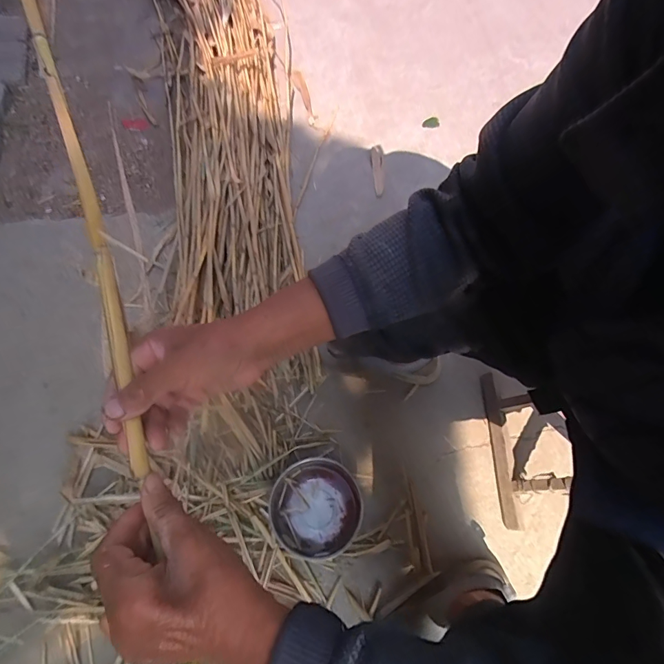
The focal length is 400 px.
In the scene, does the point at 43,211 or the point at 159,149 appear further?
the point at 159,149

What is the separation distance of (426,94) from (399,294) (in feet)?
4.148

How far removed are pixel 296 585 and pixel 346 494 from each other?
0.174 meters

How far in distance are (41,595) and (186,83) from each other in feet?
4.419

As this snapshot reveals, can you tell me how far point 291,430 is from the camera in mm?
827

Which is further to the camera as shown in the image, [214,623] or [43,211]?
[43,211]

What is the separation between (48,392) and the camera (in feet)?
2.643

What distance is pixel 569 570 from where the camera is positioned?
0.385 m

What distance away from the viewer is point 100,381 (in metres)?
0.843

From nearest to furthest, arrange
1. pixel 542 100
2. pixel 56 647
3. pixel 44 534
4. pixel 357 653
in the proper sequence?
pixel 357 653 → pixel 542 100 → pixel 56 647 → pixel 44 534

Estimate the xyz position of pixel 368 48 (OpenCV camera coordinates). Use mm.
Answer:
(134, -1050, 1470)

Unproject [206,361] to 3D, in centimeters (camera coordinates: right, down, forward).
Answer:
(-9.8, 2.3, 31.3)

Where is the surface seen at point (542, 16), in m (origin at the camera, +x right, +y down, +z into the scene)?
(0.830, -1.246, 1.570)

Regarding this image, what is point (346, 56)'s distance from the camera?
1.439 metres

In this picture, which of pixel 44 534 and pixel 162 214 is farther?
pixel 162 214

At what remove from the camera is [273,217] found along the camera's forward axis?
100.8 centimetres

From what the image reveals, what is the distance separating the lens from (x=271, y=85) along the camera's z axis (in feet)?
4.132

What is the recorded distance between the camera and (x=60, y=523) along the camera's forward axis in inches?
27.49

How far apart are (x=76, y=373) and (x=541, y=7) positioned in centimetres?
209.8

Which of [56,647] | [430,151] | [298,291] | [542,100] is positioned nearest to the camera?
[542,100]

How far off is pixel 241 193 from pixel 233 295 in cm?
29.0

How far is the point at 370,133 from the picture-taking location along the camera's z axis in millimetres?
1240

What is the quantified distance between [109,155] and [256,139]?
0.445 meters
